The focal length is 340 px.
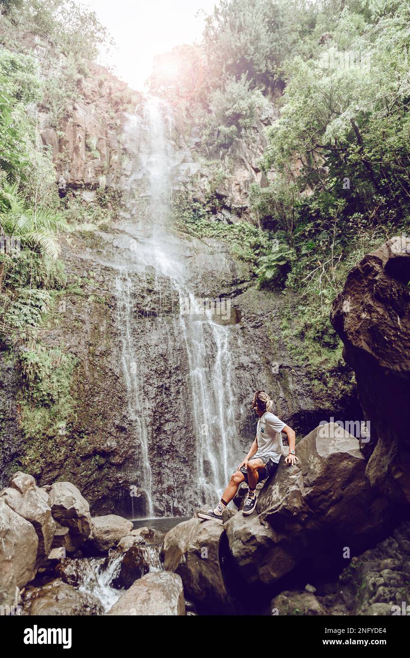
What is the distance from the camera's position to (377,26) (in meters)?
9.68

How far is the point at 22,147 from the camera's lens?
10.7m

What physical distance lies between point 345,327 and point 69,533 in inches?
231

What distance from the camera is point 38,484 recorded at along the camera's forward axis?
754cm

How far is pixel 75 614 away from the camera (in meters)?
4.53

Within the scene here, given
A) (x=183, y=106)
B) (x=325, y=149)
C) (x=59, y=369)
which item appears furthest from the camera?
(x=183, y=106)

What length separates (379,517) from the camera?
482 centimetres

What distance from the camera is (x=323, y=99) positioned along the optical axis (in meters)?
11.8

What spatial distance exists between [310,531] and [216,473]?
15.2ft

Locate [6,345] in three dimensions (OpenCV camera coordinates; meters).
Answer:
(-5.05, 0.43, 8.53)

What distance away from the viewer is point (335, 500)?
15.4 ft

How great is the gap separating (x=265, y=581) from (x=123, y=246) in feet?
41.1

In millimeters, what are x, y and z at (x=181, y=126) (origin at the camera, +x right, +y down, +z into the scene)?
(-1691, -14605, 24188)

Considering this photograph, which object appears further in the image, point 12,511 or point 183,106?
point 183,106

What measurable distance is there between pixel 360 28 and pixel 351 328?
63.4 feet

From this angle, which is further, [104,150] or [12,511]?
[104,150]

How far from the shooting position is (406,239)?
4.66 meters

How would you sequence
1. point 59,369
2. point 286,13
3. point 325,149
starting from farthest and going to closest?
point 286,13 > point 325,149 > point 59,369

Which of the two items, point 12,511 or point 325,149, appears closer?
point 12,511

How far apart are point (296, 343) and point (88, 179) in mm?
13512

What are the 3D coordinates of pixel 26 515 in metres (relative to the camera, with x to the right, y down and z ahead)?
(-2.79, 2.92, 5.24)

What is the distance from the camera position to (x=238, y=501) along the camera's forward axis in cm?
663

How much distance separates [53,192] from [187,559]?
14.8 m
